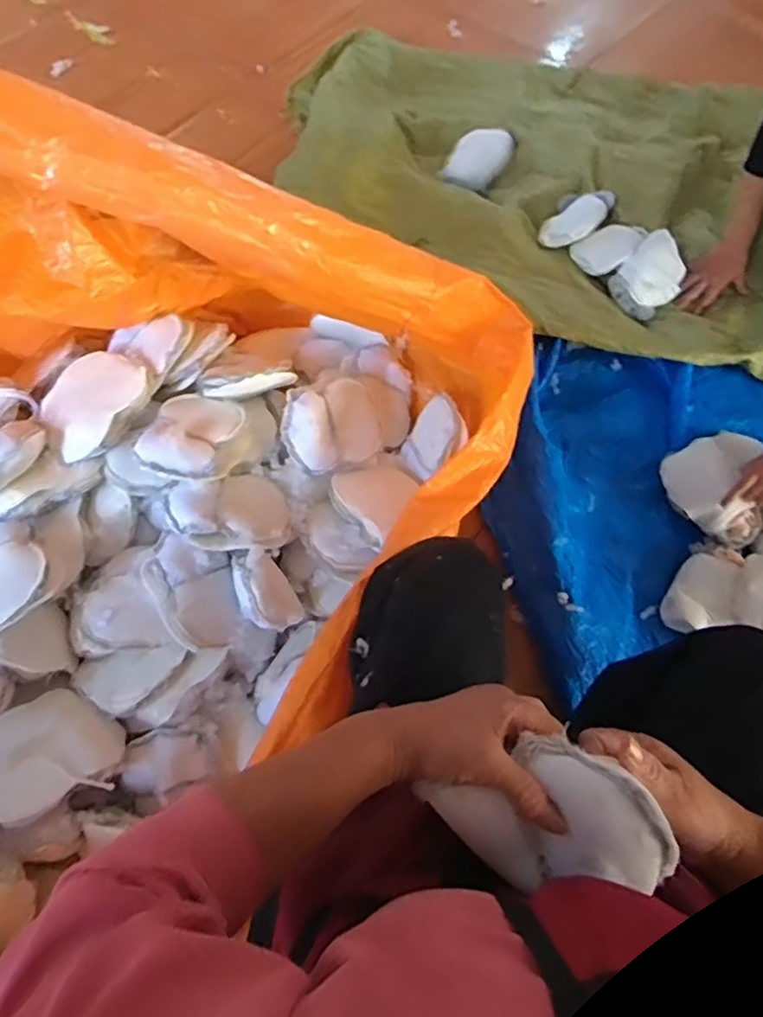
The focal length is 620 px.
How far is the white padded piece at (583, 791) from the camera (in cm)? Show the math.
Edges: (416, 796), (654, 798)
Real span ≈ 15.4 cm
Span in pixels = √((654 − 416)² + (798 − 796)²) = 238 px
Depth = focal length × real span / span in pixels = 620 × 15.4 / 238 = 40.1 cm
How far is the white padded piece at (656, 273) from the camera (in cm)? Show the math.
Edges: (642, 240), (674, 299)
Real span ≈ 13.6 cm
Span in pixels = √((674 − 642)² + (299 − 240)²) = 67 px
Depth = focal length × real span / span in pixels = 620 × 13.6 / 67 = 125.9 cm
